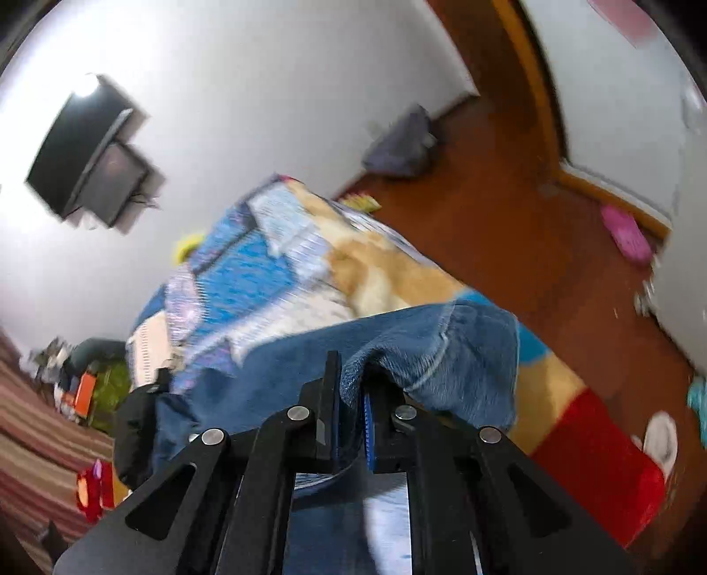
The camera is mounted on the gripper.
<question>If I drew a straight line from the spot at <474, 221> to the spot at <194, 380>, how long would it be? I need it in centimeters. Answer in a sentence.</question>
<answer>As the crow flies, the spot at <474, 221> to the spot at <194, 380> is 105.7 centimeters.</answer>
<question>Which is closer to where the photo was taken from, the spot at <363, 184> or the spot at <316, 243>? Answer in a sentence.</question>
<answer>Of the spot at <363, 184> and the spot at <316, 243>, the shallower in depth is the spot at <316, 243>.</answer>
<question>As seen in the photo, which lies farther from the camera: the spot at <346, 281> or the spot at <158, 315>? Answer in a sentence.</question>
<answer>Depth comparison of the spot at <346, 281> and the spot at <158, 315>: the farther is the spot at <158, 315>.</answer>
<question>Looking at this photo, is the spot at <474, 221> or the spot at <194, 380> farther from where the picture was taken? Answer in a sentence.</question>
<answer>Of the spot at <474, 221> and the spot at <194, 380>, the more remote from the camera is the spot at <474, 221>.</answer>
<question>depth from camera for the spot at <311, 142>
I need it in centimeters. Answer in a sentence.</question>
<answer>The camera is separated from the spot at <311, 142> by 134.4 centimeters.</answer>
